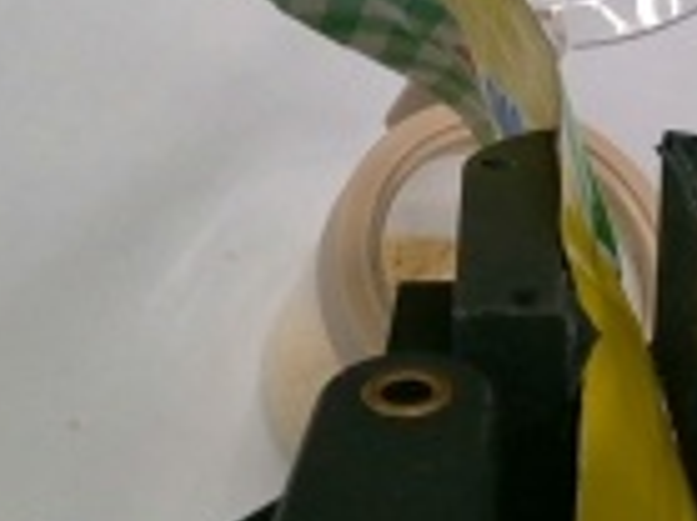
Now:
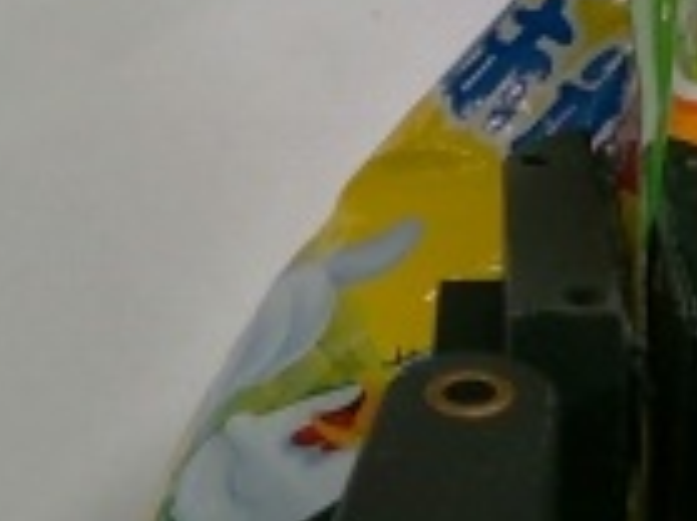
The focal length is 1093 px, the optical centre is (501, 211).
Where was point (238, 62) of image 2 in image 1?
out of view
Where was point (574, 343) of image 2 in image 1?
on the gripper
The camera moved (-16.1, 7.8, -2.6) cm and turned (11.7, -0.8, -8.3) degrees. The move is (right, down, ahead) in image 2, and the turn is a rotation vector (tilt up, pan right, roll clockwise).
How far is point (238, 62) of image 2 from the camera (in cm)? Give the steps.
Match in image 1: out of view, so can't triangulate
Depth: about 25.8 cm
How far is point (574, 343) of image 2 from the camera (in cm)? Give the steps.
Match in image 1: it moves with the camera, so can't triangulate
Depth: about 8.1 cm
